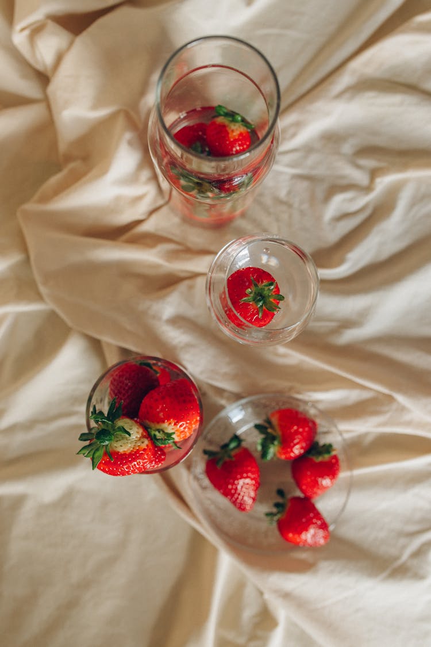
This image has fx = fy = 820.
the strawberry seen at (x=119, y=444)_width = 3.3 centimetres.
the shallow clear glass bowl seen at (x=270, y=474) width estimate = 10.4 centimetres.
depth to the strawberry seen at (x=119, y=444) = 45.1 centimetres.
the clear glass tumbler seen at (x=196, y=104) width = 7.7 centimetres.
